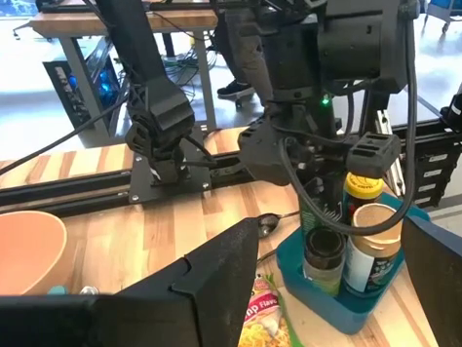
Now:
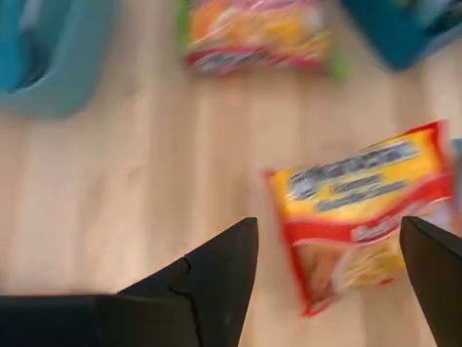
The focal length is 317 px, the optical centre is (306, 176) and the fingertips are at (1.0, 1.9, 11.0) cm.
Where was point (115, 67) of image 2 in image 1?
out of view
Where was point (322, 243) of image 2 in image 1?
out of view
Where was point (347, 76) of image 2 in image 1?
out of view
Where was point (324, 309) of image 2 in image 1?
out of view
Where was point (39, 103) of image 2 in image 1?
out of view
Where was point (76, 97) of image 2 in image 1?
out of view
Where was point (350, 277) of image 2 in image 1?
out of view
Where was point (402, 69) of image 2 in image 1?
[355, 330]
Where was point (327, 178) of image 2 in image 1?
out of view
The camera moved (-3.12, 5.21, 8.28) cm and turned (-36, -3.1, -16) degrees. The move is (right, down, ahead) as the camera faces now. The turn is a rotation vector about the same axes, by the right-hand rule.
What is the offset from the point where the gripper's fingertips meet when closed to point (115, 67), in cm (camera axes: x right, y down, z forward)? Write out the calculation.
Same point in image 1: out of view, so can't triangulate
Estimated depth ≈ 27.2 cm
Right of the camera ≈ -16.6 cm
Down from the camera ≈ -9.5 cm
From the fingertips = (right, down, depth) - fingertips = (-16.6, -9.5, 27.2) - (1.0, 1.9, 11.0) = (-17.6, -11.4, 16.2) cm
Between the fingers? no
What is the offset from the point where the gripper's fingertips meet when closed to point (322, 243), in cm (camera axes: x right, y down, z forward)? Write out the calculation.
Same point in image 1: out of view, so can't triangulate
Estimated depth ≈ 23.1 cm
Right of the camera = (x - centre x) · depth / focal length = (322 - 306) · 23.1 / 317 = 1.2 cm
Down from the camera = (y - centre y) · depth / focal length = (243 - 176) · 23.1 / 317 = 4.9 cm
From the fingertips = (right, down, depth) - fingertips = (1.2, 4.9, 23.1) - (1.0, 1.9, 11.0) = (0.2, 3.0, 12.1) cm
Between the fingers? no
